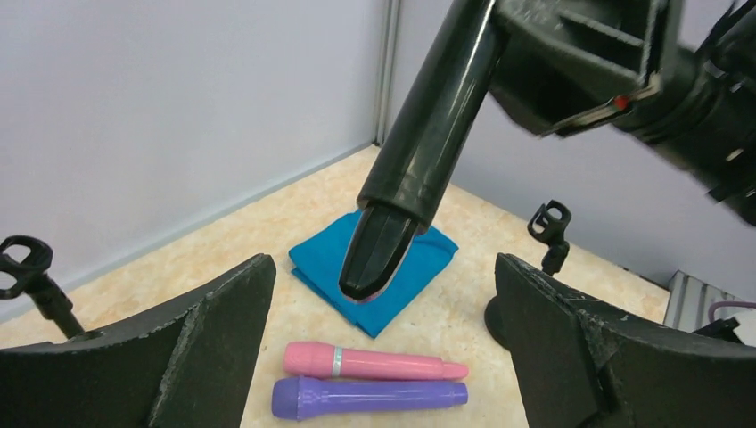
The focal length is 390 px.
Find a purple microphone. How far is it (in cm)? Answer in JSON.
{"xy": [308, 397], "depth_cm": 43.0}
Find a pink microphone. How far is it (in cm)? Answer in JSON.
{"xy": [318, 360], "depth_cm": 47.0}
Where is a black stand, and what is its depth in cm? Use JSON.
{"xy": [552, 223], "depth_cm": 48.3}
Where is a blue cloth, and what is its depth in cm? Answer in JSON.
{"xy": [318, 254], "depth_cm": 62.9}
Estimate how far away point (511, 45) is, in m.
0.193
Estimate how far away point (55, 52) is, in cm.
45.5
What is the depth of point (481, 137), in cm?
86.2
